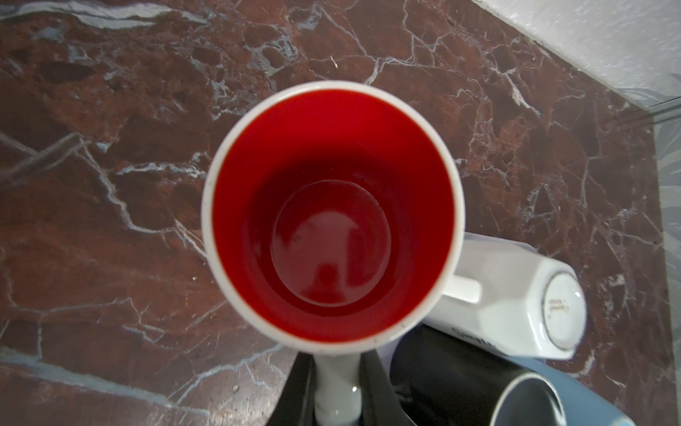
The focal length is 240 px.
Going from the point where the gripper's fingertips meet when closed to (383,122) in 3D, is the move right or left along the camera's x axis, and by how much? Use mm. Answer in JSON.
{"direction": "right", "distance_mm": 18}

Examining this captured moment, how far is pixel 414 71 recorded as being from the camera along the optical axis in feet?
0.906

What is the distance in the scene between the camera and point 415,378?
192 mm

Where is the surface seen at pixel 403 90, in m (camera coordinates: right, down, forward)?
(0.072, -0.127, 0.268)

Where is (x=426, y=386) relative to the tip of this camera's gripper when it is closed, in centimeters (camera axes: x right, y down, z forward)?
(6.7, 7.3, 8.8)

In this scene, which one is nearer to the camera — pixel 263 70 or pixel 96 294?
pixel 96 294

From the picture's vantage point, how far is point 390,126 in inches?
3.72

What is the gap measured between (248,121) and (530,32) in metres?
0.540

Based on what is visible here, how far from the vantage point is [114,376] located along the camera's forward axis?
0.514 feet

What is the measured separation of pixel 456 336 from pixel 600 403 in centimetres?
11.5

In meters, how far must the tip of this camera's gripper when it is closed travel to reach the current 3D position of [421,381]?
0.134

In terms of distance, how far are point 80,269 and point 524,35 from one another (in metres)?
0.573

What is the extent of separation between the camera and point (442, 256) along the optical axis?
0.080m

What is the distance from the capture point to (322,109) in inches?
3.74

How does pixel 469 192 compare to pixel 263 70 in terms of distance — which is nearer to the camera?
pixel 263 70

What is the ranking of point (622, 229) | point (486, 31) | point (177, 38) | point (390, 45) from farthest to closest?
1. point (622, 229)
2. point (486, 31)
3. point (390, 45)
4. point (177, 38)

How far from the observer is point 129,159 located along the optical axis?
170 mm

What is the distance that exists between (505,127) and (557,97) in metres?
0.148

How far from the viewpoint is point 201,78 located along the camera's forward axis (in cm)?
19.3

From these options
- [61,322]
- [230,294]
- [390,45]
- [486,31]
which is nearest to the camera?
[230,294]

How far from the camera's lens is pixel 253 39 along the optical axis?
0.692 feet

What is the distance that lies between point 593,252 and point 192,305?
0.549 m

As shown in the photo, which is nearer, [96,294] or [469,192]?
[96,294]

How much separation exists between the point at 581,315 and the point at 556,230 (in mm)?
249

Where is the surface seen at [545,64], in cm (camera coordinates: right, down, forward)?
(32.6, -21.8, 37.7)

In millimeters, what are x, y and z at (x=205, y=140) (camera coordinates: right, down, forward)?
(-106, -53, 189)

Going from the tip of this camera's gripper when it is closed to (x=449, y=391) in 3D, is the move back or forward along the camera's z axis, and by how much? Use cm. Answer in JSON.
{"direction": "forward", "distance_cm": 7.3}
